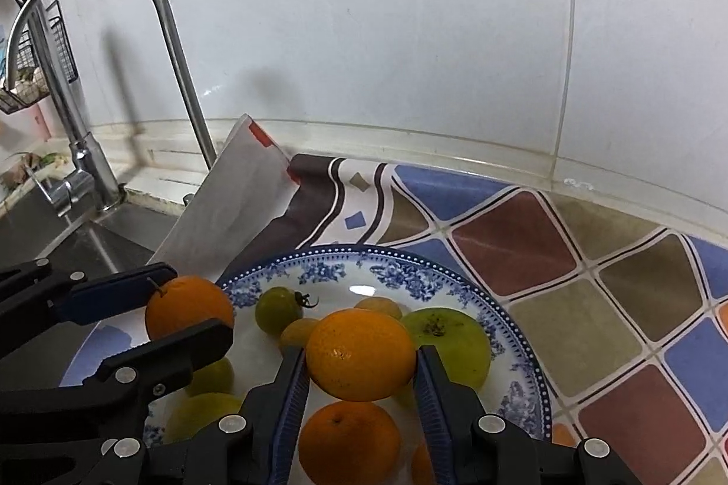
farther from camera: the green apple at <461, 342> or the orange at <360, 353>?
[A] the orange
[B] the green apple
B
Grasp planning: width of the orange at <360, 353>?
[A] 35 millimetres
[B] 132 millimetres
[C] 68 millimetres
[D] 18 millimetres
A
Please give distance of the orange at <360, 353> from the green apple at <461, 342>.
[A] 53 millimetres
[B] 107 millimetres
A
